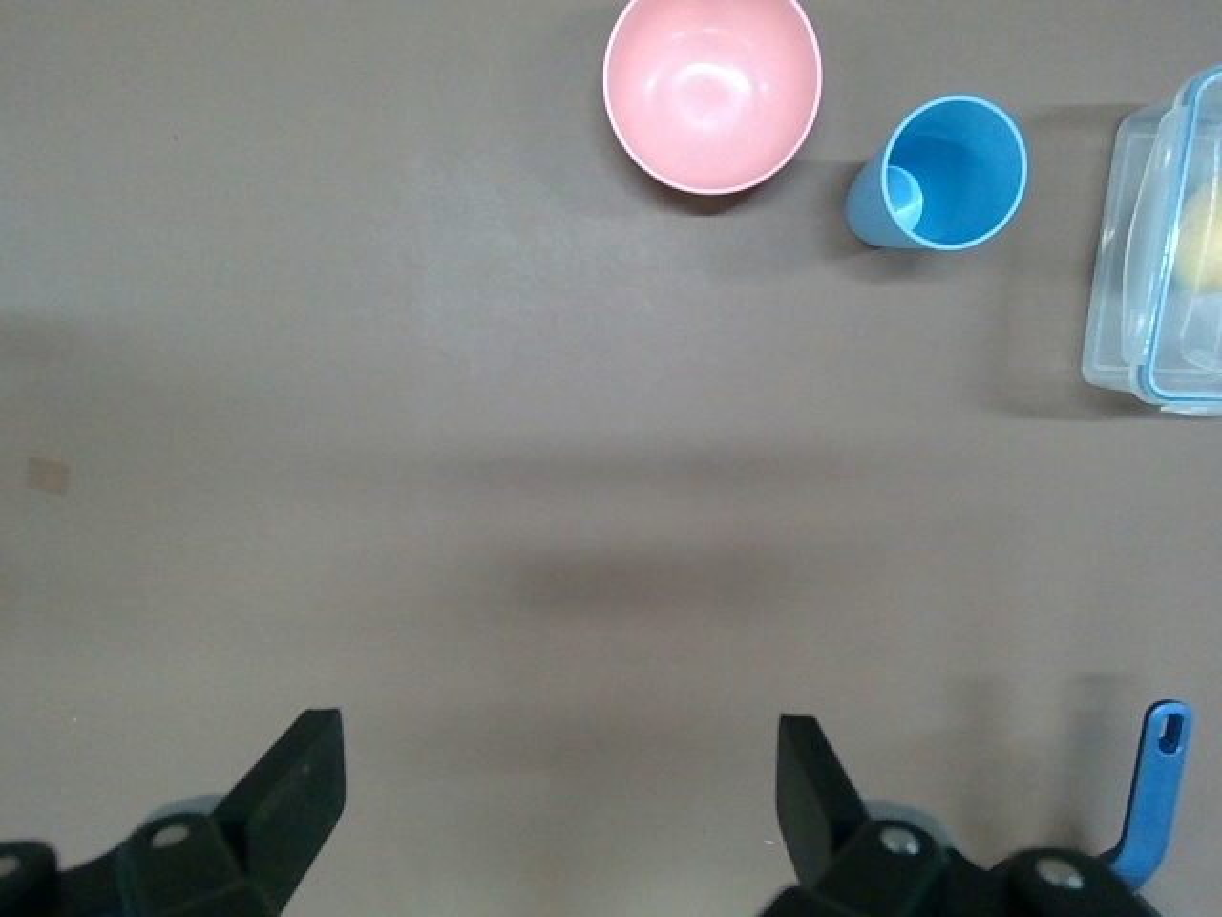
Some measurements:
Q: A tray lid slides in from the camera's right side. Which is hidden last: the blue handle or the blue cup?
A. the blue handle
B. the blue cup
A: B
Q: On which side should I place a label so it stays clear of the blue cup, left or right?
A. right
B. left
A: B
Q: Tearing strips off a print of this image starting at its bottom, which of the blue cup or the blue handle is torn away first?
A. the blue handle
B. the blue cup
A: A
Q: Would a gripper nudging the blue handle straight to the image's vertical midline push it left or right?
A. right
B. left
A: B
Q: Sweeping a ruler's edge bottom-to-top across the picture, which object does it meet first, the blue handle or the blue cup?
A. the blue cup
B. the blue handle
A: B
